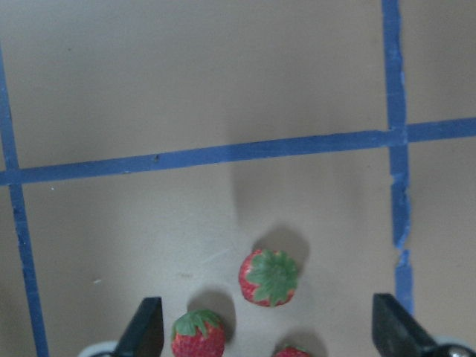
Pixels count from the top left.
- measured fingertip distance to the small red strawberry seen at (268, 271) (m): 0.022
